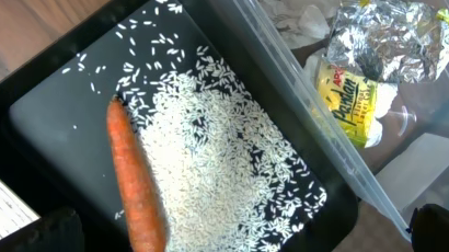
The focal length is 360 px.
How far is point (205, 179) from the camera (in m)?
0.31
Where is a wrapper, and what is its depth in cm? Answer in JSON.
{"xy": [357, 104], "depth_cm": 30.9}
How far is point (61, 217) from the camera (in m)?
0.09
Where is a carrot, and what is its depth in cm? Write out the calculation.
Position in the image: (135, 183)
Edge pixels: (117, 183), (151, 175)
Apparent size = sqrt((151 - 117)^2 + (183 - 175)^2) = 35 px
Real size: about 2.6 cm
Distance = focal length * real size / apparent size = 360 * 2.6 / 35 = 26.7 cm
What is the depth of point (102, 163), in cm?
28.5
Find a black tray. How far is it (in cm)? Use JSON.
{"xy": [12, 110], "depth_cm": 26.5}
